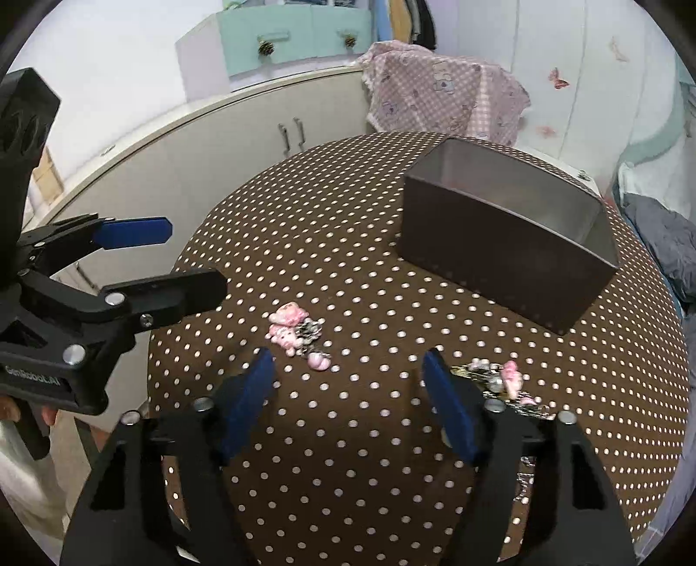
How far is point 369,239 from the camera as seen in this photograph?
8.00 inches

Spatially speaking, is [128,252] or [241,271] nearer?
[241,271]

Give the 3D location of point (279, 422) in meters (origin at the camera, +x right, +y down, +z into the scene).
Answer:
(-0.034, 0.070, 0.121)

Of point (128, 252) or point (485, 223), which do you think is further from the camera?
point (128, 252)

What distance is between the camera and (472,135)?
73.5 cm

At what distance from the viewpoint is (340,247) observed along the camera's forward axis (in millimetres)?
199

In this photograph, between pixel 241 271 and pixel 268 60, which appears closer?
pixel 241 271

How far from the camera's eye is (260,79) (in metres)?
0.63

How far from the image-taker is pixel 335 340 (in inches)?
5.93

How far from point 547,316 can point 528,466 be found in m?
0.09

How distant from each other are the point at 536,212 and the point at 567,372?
0.13 m

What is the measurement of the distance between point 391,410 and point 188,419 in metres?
0.09

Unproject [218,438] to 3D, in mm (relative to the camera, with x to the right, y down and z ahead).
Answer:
(-37, 45, 63)

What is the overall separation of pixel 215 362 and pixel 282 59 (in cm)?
92.2

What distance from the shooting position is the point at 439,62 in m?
0.66

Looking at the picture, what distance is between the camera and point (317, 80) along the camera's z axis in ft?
2.24

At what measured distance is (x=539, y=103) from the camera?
932 mm
